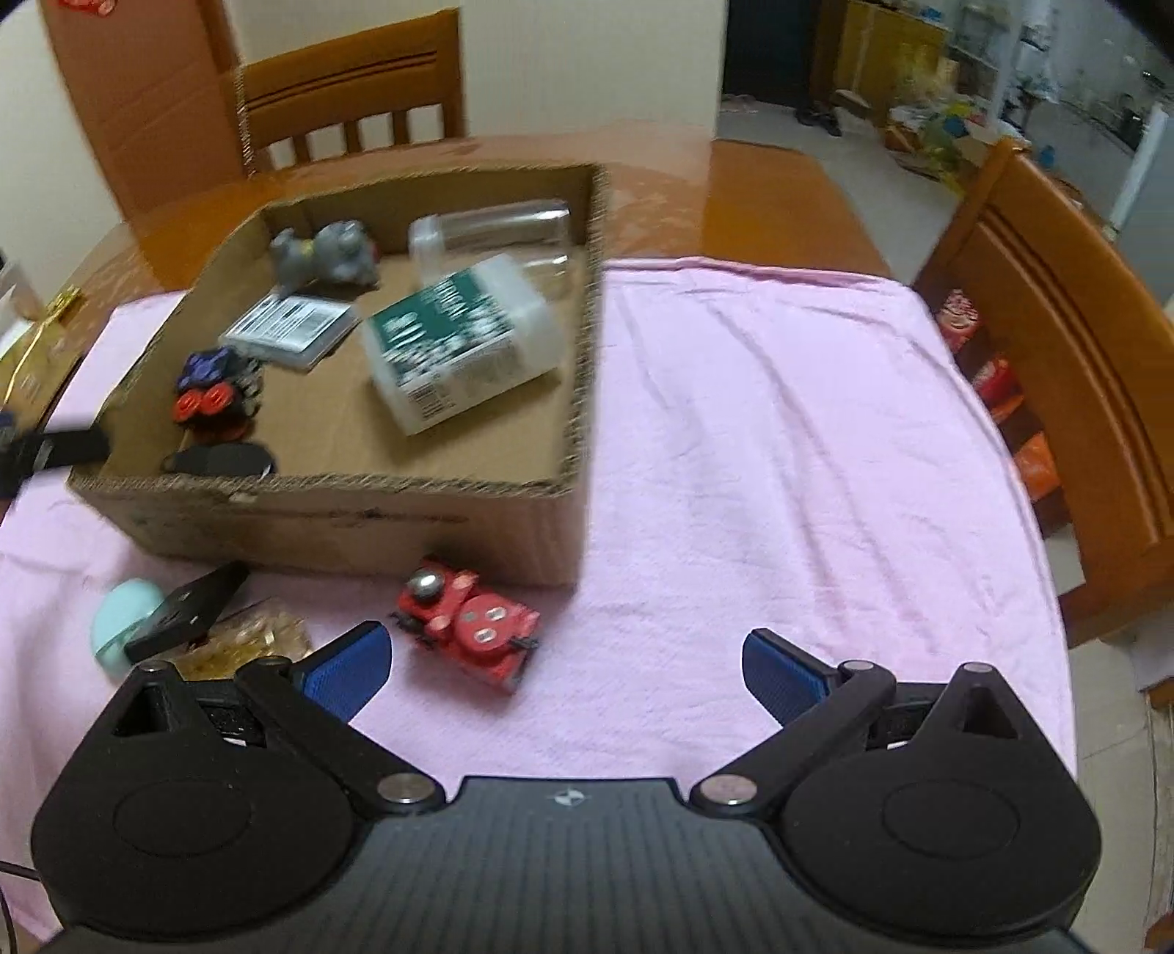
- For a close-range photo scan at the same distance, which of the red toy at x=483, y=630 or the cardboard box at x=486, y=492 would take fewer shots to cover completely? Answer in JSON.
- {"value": "the red toy"}
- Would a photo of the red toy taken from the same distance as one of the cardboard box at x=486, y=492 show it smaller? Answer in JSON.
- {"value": "yes"}
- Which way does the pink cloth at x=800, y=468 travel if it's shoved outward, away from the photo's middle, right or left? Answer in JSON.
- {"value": "right"}
